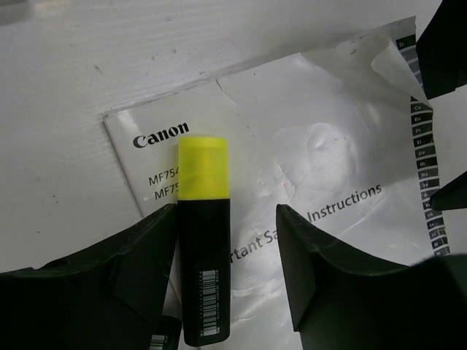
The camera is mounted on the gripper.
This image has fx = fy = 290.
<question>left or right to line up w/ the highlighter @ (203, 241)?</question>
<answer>left</answer>
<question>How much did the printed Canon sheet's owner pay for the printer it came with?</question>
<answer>Can't tell from the photo</answer>
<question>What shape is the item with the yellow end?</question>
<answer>Long and narrow, with rounded corners</answer>
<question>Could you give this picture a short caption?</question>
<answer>A black and yellow highlighter lies on a Canon instruction sheet between two dark gripper fingers.</answer>
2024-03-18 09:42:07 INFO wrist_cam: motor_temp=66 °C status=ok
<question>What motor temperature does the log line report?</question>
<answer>66 °C</answer>
